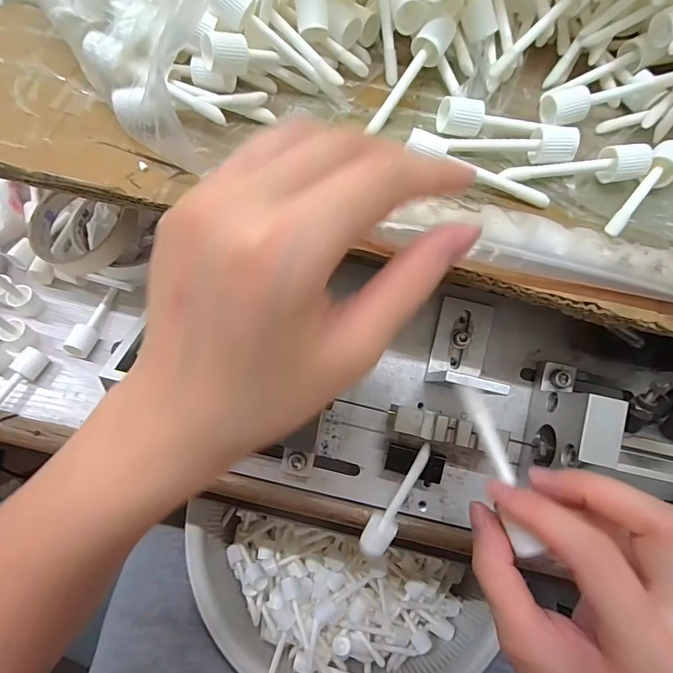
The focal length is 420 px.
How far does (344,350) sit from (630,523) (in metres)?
0.134

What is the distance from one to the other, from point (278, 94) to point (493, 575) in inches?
11.15

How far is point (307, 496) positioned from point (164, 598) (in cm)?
24.5

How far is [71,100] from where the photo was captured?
25.6 centimetres

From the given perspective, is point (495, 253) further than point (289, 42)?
No

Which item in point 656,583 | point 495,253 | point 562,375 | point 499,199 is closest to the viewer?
point 656,583

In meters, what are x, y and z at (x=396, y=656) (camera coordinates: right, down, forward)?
(0.065, 0.342, 0.438)

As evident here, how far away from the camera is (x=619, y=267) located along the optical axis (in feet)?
0.674

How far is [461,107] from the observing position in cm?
23.0

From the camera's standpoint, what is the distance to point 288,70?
0.837 ft

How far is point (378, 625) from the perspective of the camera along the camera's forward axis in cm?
44.1

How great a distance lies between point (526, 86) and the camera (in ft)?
0.884

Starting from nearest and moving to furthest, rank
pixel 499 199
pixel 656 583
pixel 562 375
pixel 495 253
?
pixel 656 583 < pixel 495 253 < pixel 499 199 < pixel 562 375

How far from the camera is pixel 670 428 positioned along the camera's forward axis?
0.227 meters

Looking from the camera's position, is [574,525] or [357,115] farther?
[357,115]

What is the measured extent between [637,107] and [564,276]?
14.3cm

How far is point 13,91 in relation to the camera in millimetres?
257

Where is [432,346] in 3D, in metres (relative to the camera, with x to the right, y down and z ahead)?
(0.066, 0.007, 0.290)

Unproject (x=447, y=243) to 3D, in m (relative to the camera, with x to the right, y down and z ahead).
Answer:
(0.036, -0.029, 0.137)

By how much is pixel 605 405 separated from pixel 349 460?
6.10 inches

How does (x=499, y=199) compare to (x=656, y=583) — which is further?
(x=499, y=199)

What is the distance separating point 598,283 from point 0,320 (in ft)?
1.274

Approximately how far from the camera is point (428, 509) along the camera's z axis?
0.280 m
